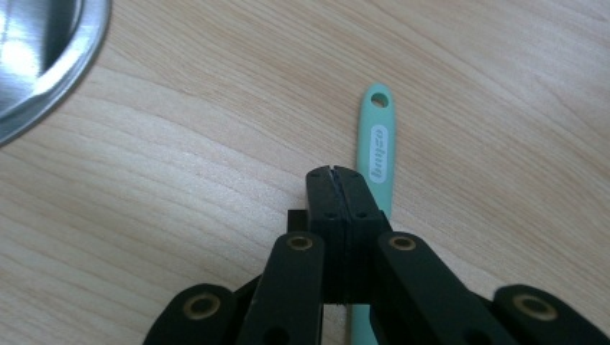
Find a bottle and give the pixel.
I don't see the bottle anywhere in the frame.
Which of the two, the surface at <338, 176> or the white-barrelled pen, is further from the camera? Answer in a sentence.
I can't answer that: there isn't a white-barrelled pen in the photo.
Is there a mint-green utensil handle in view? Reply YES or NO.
YES
